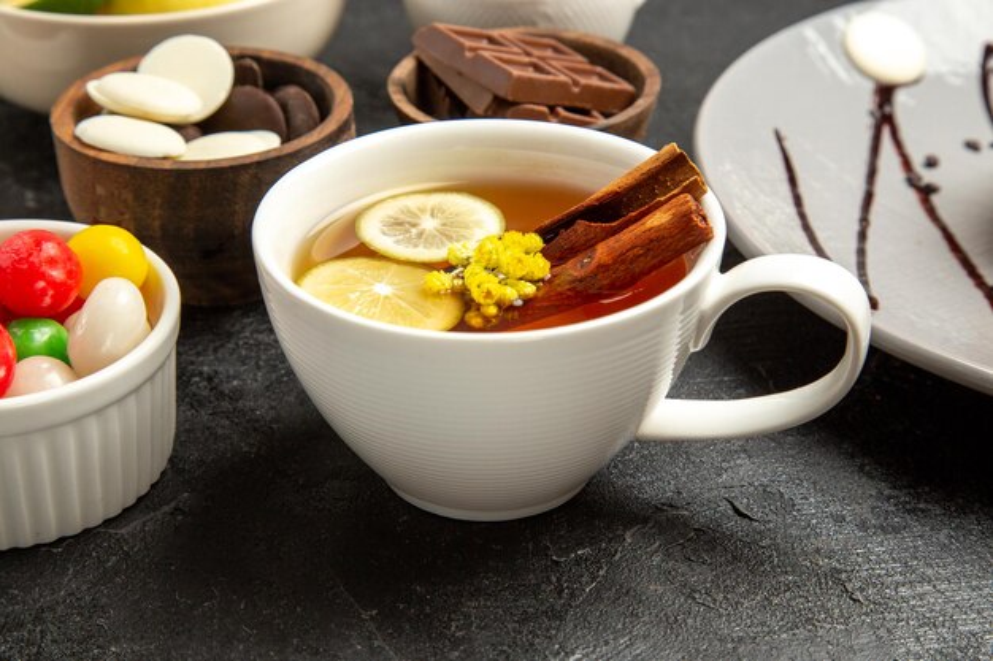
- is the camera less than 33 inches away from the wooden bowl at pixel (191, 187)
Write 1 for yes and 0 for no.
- 1
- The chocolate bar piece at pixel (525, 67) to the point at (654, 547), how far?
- 6.4 inches
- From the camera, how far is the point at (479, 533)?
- 17.2 inches
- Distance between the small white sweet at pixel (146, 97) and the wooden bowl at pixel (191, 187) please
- 1.5 inches
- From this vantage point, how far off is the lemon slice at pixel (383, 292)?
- 17.1 inches
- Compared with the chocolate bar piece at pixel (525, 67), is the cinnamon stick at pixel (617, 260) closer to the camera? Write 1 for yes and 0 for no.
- 1
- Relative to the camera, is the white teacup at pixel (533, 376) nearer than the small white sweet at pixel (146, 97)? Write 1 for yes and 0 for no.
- 1
